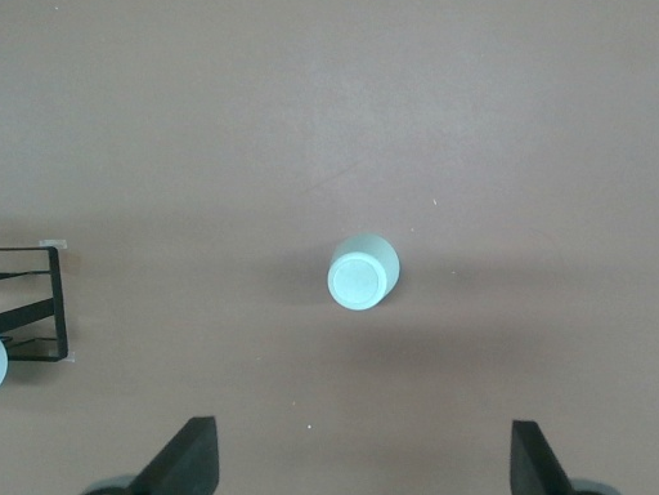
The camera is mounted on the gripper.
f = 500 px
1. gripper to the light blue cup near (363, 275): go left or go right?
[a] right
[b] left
b
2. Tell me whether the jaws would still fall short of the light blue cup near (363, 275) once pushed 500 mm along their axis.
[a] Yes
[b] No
b
